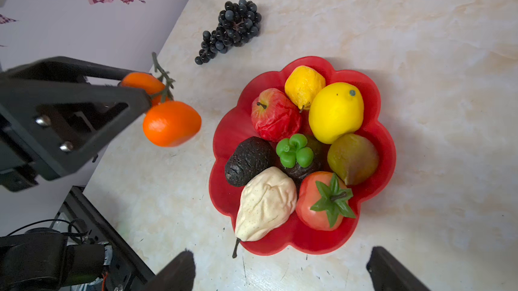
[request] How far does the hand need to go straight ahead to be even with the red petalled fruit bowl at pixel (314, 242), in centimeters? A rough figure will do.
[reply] 9 centimeters from the fingertips.
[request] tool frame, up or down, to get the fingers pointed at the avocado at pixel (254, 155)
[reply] Move down.
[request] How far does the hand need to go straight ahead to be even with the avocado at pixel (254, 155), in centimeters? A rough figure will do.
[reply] 17 centimeters from the fingertips.
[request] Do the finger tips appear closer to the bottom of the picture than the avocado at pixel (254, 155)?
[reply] Yes.
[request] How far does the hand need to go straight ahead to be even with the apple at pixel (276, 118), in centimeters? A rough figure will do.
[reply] 20 centimeters from the fingertips.
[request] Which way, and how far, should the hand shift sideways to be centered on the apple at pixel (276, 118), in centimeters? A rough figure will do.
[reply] Approximately 1 centimeter left.
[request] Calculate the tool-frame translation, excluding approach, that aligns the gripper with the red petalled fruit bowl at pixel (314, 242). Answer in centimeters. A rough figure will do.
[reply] You'd move 3 centimeters right and 10 centimeters down.
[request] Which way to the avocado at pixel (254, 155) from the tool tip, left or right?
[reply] Confirmed: left.
